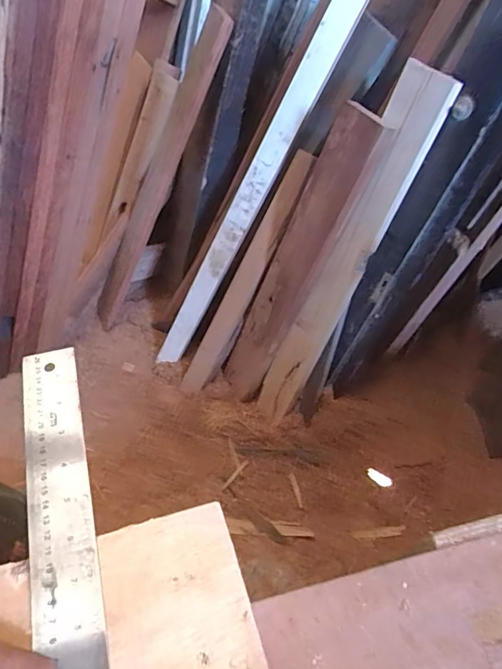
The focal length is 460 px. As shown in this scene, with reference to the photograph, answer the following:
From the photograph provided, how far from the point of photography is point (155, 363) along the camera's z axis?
1.39 metres

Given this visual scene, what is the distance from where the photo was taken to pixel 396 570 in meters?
0.45

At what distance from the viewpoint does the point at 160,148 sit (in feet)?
4.29

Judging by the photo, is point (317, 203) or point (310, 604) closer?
point (310, 604)

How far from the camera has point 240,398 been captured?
1275mm

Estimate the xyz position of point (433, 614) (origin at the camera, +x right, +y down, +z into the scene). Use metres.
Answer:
(0.171, 0.262, 0.428)

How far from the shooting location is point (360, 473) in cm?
117.7

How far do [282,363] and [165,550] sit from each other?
0.89m

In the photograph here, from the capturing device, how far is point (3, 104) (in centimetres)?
85.5

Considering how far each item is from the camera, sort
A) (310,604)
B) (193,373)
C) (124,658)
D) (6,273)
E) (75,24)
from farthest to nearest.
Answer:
(193,373), (6,273), (75,24), (310,604), (124,658)

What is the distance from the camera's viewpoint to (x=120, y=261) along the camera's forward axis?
1.31m

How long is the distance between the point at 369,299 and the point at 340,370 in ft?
0.84

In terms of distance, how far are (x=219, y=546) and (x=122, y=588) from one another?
0.06 metres

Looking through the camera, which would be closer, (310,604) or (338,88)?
(310,604)

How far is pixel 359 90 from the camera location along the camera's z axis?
0.94m

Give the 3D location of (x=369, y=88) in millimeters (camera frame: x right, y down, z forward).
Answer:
(249, -515, 962)

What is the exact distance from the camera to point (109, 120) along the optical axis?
0.97m

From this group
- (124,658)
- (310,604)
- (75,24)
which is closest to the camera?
(124,658)

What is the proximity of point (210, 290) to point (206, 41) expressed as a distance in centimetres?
57.6

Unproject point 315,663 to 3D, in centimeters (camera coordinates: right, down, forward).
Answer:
(5.6, 28.7, 39.9)

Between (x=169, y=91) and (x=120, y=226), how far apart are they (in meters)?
0.43

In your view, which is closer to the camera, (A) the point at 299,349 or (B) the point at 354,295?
(B) the point at 354,295

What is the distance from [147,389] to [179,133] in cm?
72.3
